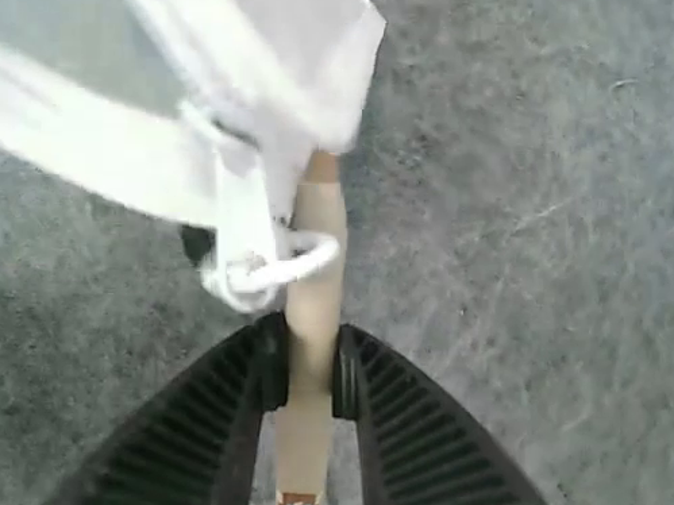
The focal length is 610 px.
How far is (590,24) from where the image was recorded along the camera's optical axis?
0.922ft

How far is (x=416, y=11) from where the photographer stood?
27.4 centimetres

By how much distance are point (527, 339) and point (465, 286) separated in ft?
0.13

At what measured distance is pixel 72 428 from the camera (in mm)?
268

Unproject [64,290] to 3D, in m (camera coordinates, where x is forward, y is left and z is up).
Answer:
(0.264, 0.116, -0.016)

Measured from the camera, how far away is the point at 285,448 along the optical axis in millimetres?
137

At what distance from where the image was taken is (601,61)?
0.924 feet

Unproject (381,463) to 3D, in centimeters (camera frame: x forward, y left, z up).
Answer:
(9.4, -0.7, -3.2)

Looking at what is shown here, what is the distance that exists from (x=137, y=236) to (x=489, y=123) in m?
0.17

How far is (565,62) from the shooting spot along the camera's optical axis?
28.0 cm

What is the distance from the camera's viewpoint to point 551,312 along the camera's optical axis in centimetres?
28.5

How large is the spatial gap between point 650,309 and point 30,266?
282mm

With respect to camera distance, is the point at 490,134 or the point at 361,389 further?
the point at 490,134

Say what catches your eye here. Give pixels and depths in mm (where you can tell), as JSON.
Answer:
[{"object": "beige pencil", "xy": [309, 327], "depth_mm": 126}, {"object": "pouch", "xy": [177, 65]}]

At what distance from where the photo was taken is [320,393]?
0.13 meters

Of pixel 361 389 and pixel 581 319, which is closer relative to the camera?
pixel 361 389
